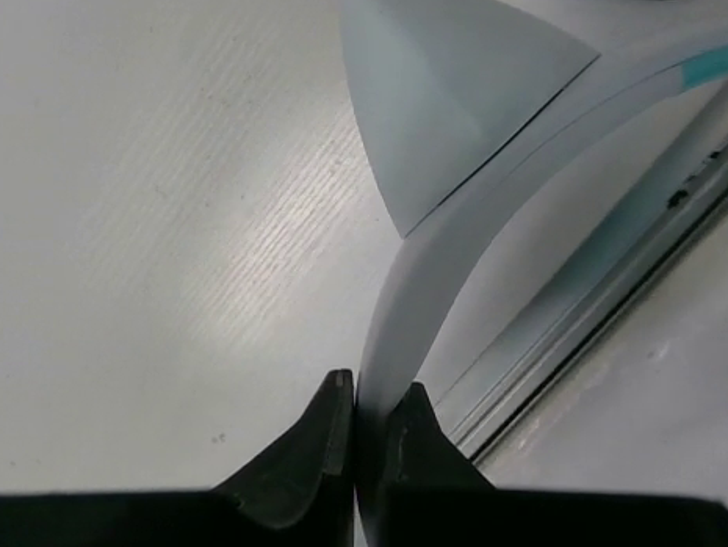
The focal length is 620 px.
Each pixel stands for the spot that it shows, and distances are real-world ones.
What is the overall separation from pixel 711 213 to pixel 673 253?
0.025 m

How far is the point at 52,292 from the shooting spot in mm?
345

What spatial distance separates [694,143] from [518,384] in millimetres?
148

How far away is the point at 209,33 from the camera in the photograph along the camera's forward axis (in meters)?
0.303

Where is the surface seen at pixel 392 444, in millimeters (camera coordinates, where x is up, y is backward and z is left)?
(-27, -97, -5)

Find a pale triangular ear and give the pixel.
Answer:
(443, 96)

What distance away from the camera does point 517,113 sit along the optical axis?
11.0 cm

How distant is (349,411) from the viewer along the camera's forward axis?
114mm

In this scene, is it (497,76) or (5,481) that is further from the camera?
(5,481)

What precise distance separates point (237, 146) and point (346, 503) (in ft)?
0.822

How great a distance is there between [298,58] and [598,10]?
0.458ft

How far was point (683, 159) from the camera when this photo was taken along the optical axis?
29.1cm

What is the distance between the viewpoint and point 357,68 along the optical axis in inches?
5.02

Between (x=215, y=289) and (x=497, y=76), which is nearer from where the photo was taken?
(x=497, y=76)

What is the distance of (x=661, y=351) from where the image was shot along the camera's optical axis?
0.307m

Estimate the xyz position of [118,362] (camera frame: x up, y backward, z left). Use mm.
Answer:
(-51, -351, 138)

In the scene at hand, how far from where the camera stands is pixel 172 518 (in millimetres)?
35

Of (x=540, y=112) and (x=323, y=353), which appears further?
(x=323, y=353)
